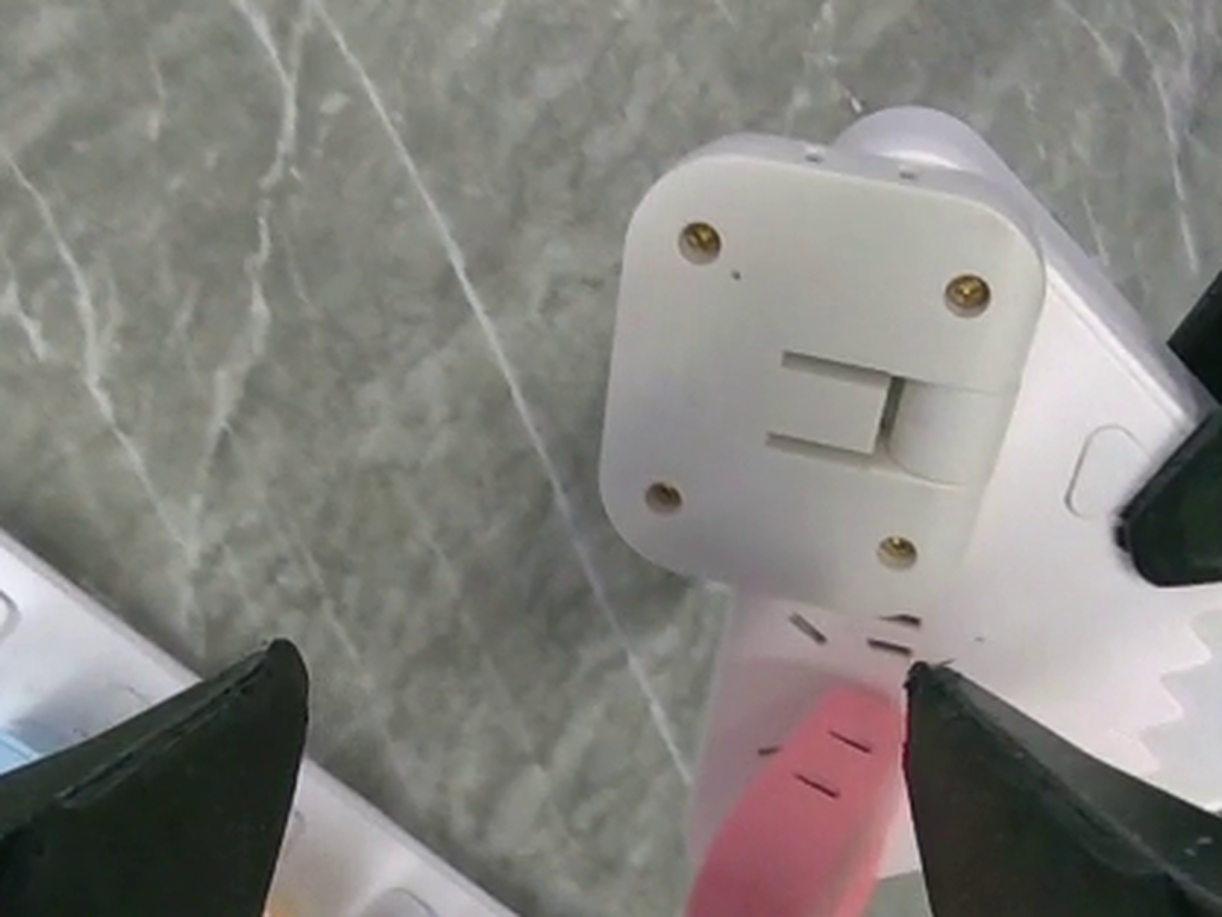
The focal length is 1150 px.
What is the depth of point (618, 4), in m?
0.369
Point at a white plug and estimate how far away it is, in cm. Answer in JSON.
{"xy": [832, 307], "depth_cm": 15.0}
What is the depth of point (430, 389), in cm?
33.6
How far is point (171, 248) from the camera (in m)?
0.315
